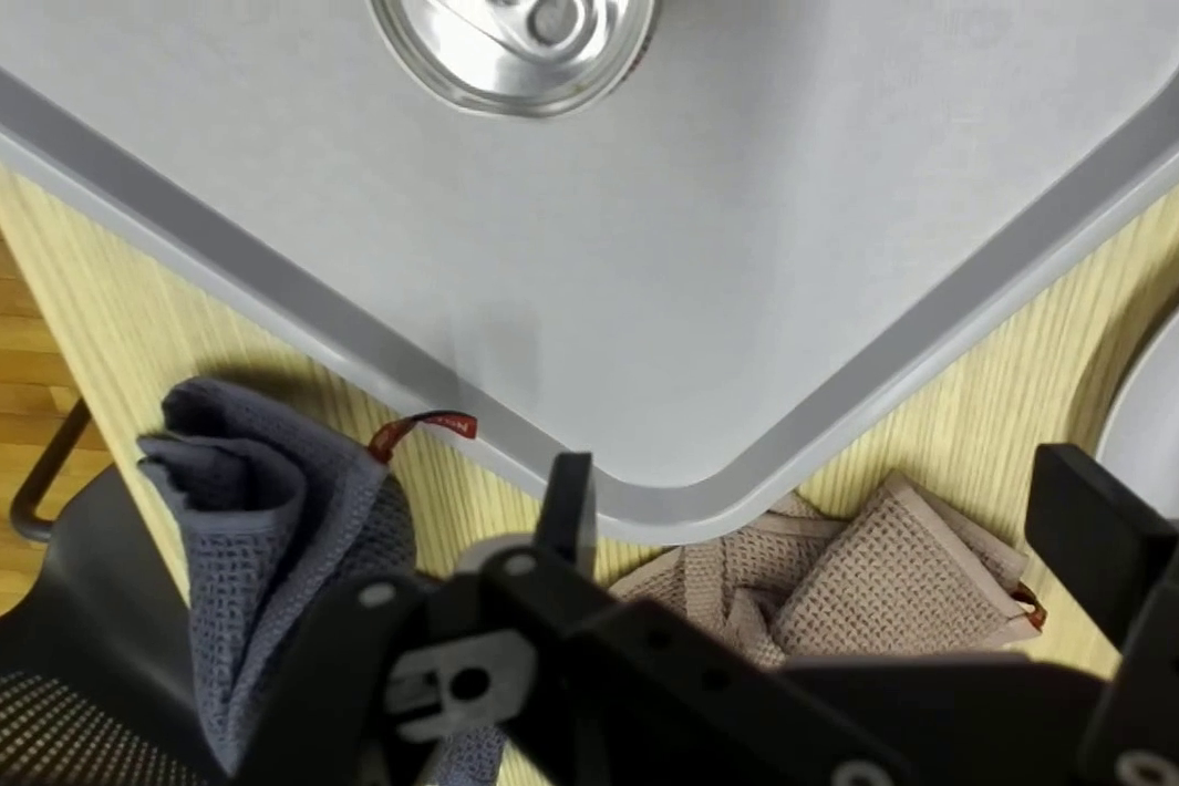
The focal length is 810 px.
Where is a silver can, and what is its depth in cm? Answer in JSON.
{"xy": [527, 59], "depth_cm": 15.3}
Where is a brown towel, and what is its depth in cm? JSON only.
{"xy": [891, 582], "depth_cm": 32.6}
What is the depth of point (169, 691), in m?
0.848
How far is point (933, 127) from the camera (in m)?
0.259
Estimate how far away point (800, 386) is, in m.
0.314
